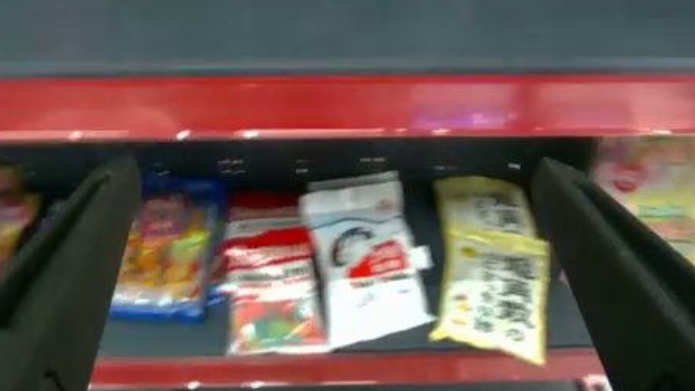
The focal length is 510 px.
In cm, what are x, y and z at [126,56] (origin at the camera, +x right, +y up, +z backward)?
(-15.1, 9.4, -33.4)

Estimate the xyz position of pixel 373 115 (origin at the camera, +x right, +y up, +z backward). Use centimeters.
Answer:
(1.6, 5.2, -33.6)

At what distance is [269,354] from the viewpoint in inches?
24.82

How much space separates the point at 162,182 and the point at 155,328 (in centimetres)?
22.9

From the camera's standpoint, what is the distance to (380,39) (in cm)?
36.1

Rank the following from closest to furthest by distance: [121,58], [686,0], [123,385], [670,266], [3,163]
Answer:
[670,266] < [121,58] < [686,0] < [123,385] < [3,163]

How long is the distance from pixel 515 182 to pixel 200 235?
0.51 meters

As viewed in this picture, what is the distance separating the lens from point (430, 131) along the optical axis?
343 millimetres

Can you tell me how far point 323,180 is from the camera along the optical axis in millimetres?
787

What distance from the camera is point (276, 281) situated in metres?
0.66

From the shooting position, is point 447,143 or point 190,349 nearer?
point 190,349

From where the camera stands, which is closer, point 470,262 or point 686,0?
point 686,0

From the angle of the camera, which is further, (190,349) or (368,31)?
(190,349)

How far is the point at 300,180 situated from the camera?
0.82 metres

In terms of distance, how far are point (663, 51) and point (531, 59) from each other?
93 mm

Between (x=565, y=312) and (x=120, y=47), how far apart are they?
631mm

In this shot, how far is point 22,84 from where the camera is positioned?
31.2 cm

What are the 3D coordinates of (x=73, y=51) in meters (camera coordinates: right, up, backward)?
(-0.190, 0.100, -0.337)

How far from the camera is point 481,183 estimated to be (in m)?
0.83

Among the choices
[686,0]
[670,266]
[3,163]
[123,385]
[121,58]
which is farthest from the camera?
[3,163]

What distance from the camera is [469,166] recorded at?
83.1 centimetres

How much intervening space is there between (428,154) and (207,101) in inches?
20.75

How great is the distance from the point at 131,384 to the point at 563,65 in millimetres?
595
